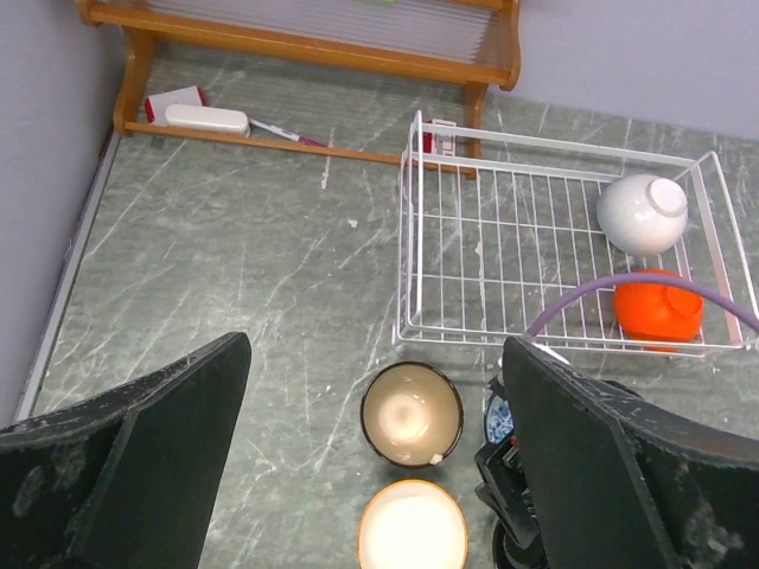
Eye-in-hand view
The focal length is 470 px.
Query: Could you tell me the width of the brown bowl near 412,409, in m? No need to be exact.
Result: 0.11 m
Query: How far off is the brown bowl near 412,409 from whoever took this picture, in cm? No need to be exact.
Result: 55 cm
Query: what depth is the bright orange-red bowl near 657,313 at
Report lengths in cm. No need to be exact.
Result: 55 cm
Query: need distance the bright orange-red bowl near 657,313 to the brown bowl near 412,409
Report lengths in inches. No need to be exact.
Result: 12 in
